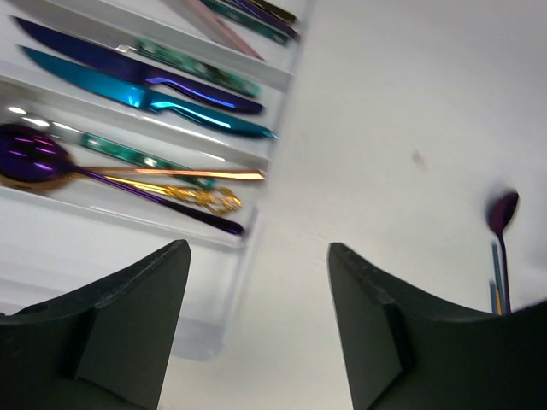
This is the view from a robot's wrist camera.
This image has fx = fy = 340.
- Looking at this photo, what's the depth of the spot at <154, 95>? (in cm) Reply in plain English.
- The depth is 28.8 cm.
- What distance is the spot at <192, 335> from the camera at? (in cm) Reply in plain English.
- Around 30.1 cm.
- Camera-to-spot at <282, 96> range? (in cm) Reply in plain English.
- The depth is 32.1 cm.
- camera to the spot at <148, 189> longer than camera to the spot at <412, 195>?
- no
